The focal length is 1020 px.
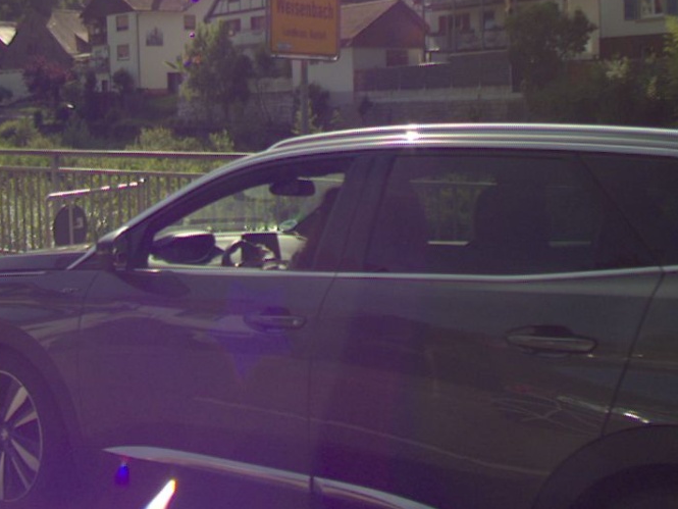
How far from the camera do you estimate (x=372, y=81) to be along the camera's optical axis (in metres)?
62.0

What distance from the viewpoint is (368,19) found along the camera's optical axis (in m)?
64.7

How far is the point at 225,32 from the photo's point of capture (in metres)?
71.3

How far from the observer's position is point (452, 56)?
6166cm

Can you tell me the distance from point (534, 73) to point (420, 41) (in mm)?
16196

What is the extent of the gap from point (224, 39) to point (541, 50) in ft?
90.2

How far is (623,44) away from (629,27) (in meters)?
0.90

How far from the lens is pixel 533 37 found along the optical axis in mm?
50534

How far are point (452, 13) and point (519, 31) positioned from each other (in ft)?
42.3

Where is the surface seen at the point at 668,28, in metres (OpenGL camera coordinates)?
(15.67, 10.79, -51.72)

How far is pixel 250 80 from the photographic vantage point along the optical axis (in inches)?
2840

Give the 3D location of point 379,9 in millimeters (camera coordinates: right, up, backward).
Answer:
(2565, 15295, -65460)

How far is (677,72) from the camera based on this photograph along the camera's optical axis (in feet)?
146

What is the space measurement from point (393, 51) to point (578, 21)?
15.9 meters

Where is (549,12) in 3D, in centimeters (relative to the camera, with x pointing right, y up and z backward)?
(1002, 1149, -5071)

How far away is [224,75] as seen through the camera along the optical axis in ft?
230

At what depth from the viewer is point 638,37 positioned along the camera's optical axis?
52.7 meters
